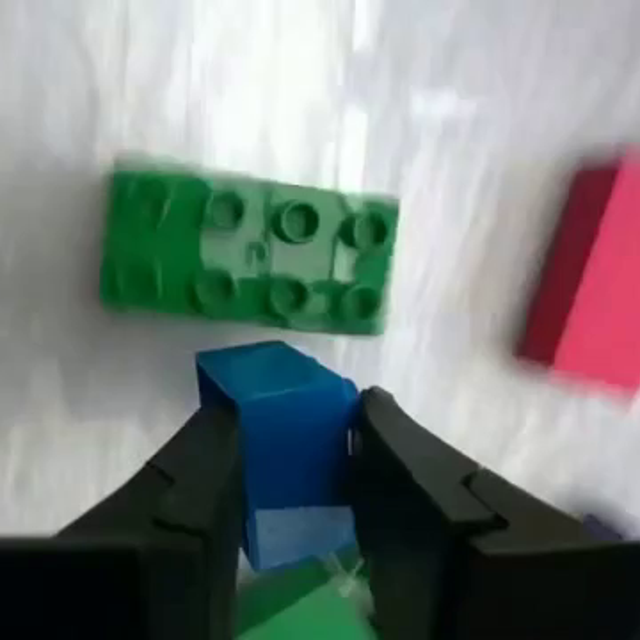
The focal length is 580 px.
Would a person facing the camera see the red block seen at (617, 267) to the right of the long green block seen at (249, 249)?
no
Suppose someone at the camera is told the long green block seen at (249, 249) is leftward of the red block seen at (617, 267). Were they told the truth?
yes
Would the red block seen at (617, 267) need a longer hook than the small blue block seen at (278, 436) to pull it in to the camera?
yes
